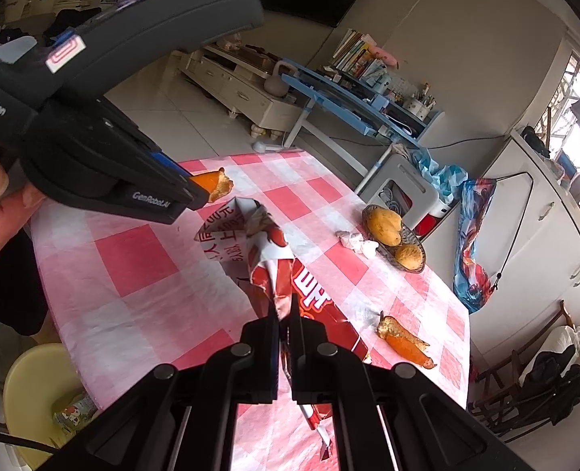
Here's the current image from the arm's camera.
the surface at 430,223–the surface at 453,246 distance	0.167 metres
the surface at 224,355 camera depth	0.072 metres
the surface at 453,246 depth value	1.032 metres
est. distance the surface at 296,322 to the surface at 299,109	1.648 metres
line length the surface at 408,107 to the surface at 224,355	1.450 metres
